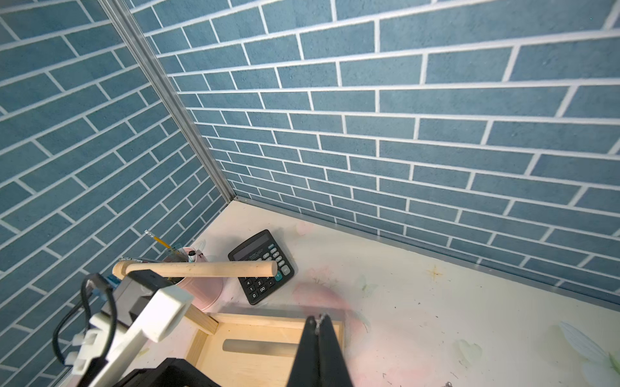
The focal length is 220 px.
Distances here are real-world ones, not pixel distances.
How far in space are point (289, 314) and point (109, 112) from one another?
23.38 inches

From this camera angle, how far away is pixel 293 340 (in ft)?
1.414

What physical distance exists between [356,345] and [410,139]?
0.362 metres

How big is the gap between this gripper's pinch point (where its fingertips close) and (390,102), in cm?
33.8

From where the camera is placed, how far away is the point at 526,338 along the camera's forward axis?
367mm

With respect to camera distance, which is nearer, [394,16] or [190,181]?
[394,16]

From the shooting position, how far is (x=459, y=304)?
41.9 centimetres

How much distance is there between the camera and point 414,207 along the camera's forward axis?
18.02 inches

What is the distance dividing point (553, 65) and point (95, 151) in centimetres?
80.0

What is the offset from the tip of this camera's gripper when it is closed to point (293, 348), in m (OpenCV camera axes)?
(-0.038, 0.217, 0.328)

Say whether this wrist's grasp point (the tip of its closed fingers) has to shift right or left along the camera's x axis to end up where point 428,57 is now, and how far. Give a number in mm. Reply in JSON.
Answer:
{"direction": "right", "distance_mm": 151}

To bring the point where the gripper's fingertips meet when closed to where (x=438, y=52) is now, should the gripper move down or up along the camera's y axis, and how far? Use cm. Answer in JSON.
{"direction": "up", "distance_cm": 22.7}

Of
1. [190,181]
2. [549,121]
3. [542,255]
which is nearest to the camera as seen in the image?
[549,121]

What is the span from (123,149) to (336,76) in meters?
0.541

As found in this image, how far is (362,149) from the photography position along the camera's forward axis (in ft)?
1.393

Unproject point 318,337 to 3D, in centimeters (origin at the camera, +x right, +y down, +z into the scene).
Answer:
(0.2, 4.6, 7.9)

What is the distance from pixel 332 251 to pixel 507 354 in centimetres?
35.3

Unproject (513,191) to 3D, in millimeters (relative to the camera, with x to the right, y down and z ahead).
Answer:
(317, -14, 343)

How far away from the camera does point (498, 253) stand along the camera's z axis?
43.3cm

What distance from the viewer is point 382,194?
1.561 ft

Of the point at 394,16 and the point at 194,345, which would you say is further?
the point at 194,345

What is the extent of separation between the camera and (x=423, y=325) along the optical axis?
407mm

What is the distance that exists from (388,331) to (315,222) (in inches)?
12.49

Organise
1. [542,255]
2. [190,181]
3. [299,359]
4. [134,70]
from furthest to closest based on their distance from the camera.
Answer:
[190,181]
[134,70]
[542,255]
[299,359]

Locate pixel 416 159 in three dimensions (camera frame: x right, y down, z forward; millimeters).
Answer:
(183, -68, 386)

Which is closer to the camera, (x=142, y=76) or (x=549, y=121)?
(x=549, y=121)

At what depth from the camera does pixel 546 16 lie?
0.219 m
